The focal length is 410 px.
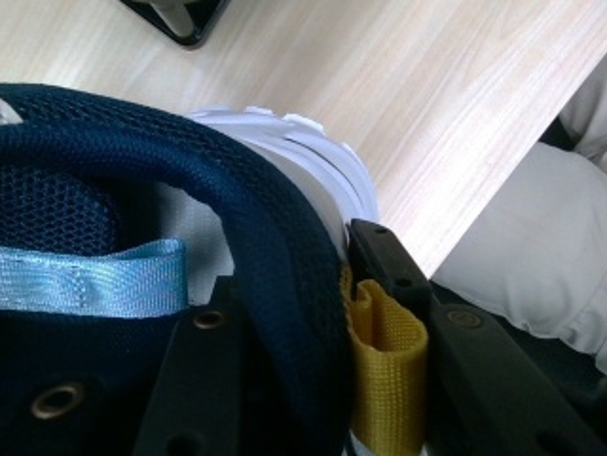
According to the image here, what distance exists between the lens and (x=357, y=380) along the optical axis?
0.072 m

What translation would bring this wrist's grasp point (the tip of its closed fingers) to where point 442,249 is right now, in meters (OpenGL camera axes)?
(0.106, -0.010, -0.215)

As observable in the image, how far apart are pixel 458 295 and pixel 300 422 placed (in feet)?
1.592

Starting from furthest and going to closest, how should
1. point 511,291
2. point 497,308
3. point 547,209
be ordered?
point 497,308 > point 511,291 > point 547,209

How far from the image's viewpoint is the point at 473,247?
1.460 feet

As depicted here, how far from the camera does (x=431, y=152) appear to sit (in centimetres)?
31.2

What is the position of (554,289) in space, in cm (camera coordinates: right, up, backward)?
(25.8, -6.4, -44.0)

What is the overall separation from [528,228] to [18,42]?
46.7 centimetres

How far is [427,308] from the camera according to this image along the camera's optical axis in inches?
3.13

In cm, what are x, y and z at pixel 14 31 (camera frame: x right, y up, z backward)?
(-19.2, 13.0, -25.9)

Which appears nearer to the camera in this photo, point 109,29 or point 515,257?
point 109,29

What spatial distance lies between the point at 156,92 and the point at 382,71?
0.521 feet

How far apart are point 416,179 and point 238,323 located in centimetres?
26.7

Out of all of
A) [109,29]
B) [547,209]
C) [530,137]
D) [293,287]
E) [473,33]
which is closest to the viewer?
[293,287]

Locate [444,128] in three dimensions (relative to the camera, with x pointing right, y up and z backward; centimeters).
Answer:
(10.3, 7.3, -30.9)

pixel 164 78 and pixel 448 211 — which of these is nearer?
pixel 164 78

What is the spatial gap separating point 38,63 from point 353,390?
303 millimetres

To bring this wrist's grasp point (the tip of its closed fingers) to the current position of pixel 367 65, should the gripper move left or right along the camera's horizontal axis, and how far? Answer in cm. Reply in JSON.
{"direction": "right", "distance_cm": 4.2}

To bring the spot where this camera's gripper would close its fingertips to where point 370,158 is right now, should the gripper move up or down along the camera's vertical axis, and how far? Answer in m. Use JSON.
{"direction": "up", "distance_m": 0.059}

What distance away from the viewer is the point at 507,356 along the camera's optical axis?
6.5 cm

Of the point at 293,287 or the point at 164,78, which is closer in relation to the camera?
the point at 293,287

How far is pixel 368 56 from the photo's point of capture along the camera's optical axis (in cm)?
29.1

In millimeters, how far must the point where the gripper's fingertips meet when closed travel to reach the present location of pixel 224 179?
42

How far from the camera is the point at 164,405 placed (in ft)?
0.173

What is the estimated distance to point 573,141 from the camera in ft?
1.664

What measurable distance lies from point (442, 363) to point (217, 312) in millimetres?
40

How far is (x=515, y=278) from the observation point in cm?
44.7
